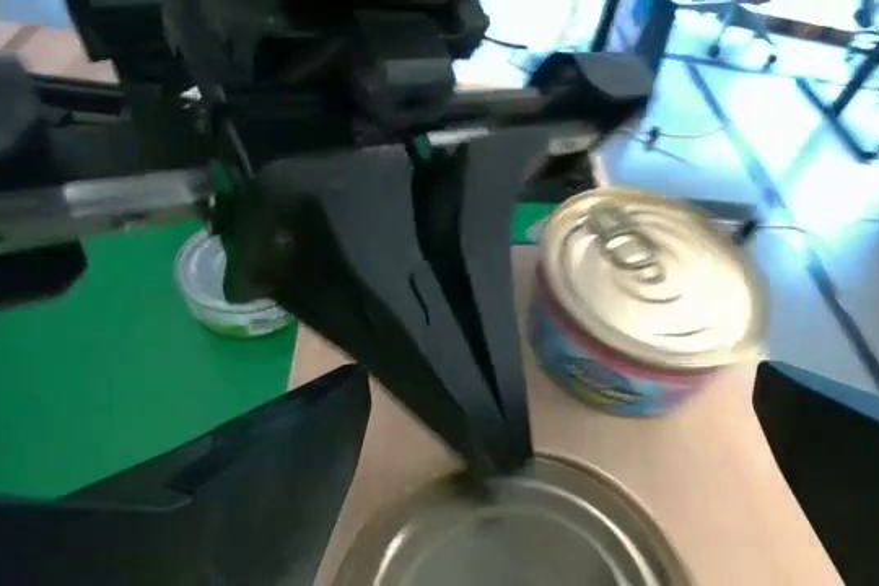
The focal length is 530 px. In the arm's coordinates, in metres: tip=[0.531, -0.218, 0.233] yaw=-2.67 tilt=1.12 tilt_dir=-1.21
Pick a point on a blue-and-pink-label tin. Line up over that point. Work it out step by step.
Blue-and-pink-label tin: at (648, 310)
Going straight down, the gripper lands at: (542, 436)
Offset right in the picture ≈ 0.043 m
Offset up in the picture ≈ 0.060 m
Picture right, in the arm's axes = (cos(yaw), sin(yaw)) = (cos(-2.67), sin(-2.67)) = (-0.891, -0.454)
Picture up, in the arm's axes = (-sin(yaw), cos(yaw)) = (0.454, -0.891)
Move = offset right * picture right + offset up * picture up = 0.043 * (-0.891, -0.454) + 0.060 * (0.454, -0.891) = (-0.011, -0.073) m
Goal = tip + move = (0.531, -0.218) + (-0.011, -0.073) = (0.520, -0.291) m
Distance to move = sqrt((-0.011)^2 + (-0.073)^2) = 0.074 m
Lined up to begin with (within 0.02 m)? 0.074 >= 0.02, so no
